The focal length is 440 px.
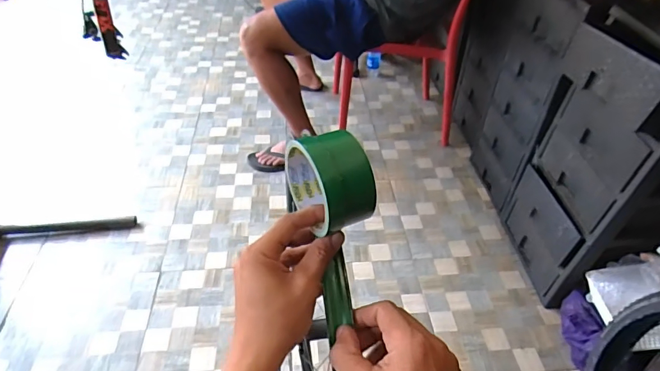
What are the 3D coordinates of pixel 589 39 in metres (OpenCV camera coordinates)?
(0.616, -0.347, 1.052)

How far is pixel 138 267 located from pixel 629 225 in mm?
1394

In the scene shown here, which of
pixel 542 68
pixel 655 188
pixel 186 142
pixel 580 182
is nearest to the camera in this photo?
pixel 655 188

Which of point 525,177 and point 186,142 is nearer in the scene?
point 525,177

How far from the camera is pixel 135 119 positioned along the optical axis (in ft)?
6.626

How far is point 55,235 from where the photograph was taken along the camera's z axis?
1478 millimetres

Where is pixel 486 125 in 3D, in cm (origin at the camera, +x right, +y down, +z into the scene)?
(60.2, -23.1, 170.0)

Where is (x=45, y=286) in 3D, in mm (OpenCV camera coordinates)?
(-862, 305, 1343)

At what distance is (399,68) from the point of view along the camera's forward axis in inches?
98.14

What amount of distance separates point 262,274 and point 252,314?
3.2 cm

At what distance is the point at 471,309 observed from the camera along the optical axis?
1.317 meters

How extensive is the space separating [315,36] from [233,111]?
68.7 centimetres

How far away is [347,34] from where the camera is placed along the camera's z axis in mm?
1554

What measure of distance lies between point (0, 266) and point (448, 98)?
167.9 centimetres

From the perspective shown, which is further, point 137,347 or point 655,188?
point 137,347

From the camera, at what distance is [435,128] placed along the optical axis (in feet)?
6.682

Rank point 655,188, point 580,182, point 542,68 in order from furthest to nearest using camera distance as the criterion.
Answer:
1. point 542,68
2. point 580,182
3. point 655,188

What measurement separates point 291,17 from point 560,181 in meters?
1.021

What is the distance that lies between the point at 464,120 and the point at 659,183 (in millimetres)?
1019

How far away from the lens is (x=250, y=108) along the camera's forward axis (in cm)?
211.6

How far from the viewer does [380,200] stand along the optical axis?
5.278ft

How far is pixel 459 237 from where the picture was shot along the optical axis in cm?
153.0

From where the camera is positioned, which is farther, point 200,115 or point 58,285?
point 200,115
